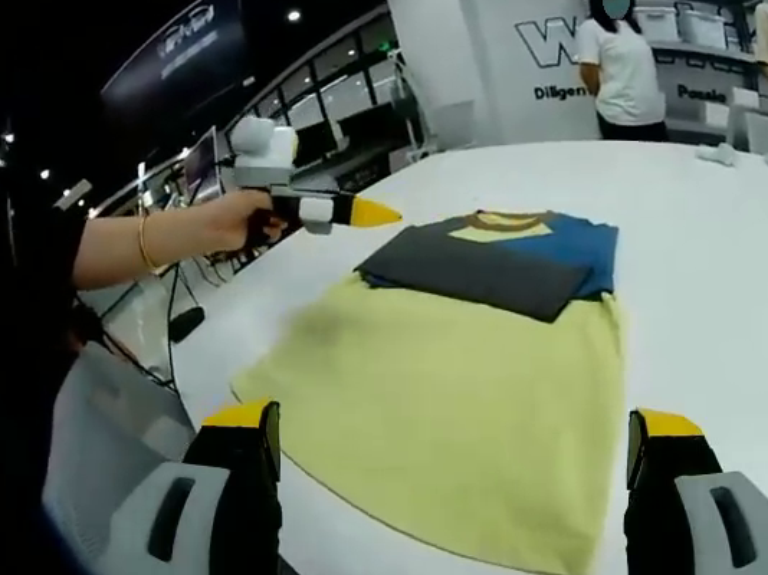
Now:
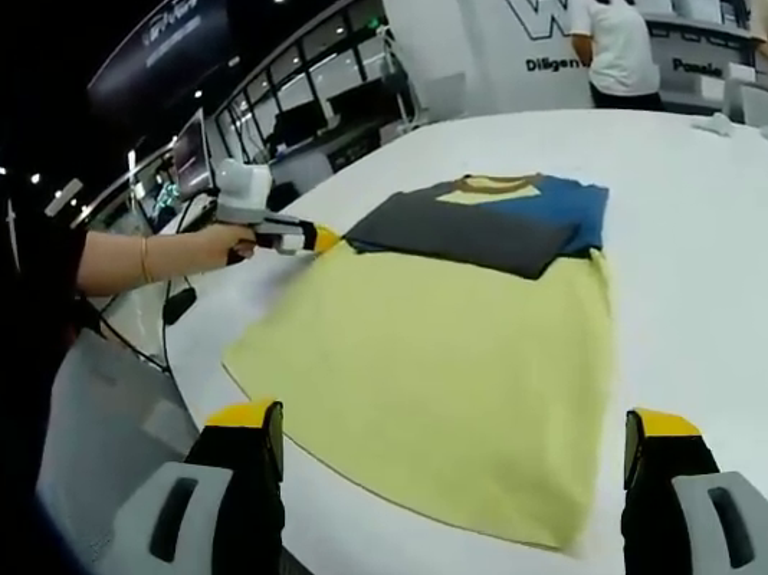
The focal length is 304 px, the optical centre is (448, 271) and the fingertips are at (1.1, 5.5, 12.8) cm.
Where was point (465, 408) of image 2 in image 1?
[478, 446]
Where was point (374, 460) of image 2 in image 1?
[383, 490]
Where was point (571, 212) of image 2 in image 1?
[583, 253]
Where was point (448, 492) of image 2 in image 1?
[456, 522]
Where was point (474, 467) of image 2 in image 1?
[485, 501]
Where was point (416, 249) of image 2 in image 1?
[430, 287]
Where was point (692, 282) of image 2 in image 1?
[699, 322]
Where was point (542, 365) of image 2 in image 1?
[556, 407]
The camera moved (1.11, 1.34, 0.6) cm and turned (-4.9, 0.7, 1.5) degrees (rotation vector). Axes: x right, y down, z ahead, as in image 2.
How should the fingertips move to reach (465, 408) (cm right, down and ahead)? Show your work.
Match in image 1: (478, 446)
Lens distortion: too large to triangulate
Depth ≈ 17.8 cm
Right of the camera ≈ 1.1 cm
Down from the camera ≈ 8.7 cm
From the fingertips = (right, down, depth) - fingertips = (1.1, 8.7, 17.8) - (1.1, 5.5, 12.8) = (0.0, 3.2, 5.0) cm
If I closed now, would that point be between the fingertips? no
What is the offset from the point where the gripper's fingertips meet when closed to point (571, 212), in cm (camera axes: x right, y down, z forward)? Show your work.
Match in image 1: (583, 253)
Lens distortion: too large to triangulate
Depth ≈ 32.2 cm
Right of the camera ≈ 14.0 cm
Down from the camera ≈ -6.7 cm
From the fingertips = (right, down, depth) - fingertips = (14.0, -6.7, 32.2) - (1.1, 5.5, 12.8) = (12.9, -12.2, 19.4) cm
If I closed now, would that point be between the fingertips? no
